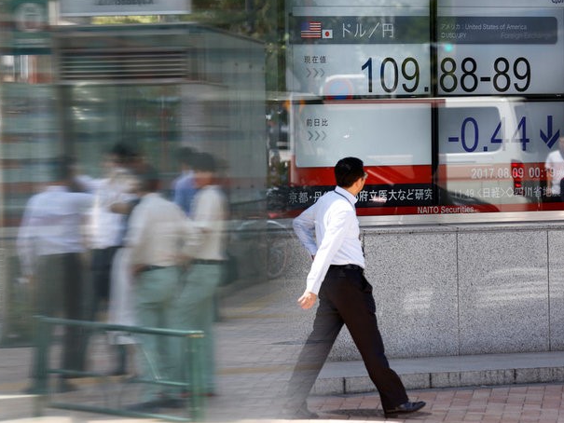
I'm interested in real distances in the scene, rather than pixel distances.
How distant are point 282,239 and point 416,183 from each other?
10.4 m

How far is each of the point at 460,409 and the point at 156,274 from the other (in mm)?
8159

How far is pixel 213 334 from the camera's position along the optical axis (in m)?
5.08

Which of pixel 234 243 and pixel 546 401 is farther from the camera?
pixel 546 401

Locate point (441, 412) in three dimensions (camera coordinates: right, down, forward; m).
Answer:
(1.13, 1.43, 12.70)

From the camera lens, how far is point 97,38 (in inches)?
188

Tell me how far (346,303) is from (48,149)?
23.4 ft

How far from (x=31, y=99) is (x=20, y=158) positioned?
0.16 metres

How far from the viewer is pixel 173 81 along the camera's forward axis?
4863mm

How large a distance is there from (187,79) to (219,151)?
291 millimetres

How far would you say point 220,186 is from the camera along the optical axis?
5.09m

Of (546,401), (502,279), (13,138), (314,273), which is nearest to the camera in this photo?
(13,138)

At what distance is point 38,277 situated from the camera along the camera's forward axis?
184 inches

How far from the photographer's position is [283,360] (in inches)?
227

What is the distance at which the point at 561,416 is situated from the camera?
12415 mm

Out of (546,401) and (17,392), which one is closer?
(17,392)

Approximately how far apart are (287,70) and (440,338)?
2.77 m

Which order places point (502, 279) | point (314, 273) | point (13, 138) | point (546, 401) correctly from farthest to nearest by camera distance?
1. point (502, 279)
2. point (546, 401)
3. point (314, 273)
4. point (13, 138)

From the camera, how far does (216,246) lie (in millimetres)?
5079

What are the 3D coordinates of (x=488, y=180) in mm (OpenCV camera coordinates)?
(1936, -292, 16688)

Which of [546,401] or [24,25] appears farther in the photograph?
[546,401]

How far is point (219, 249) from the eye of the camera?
16.7ft

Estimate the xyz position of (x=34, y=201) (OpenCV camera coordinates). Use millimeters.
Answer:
(-635, -25, 4589)
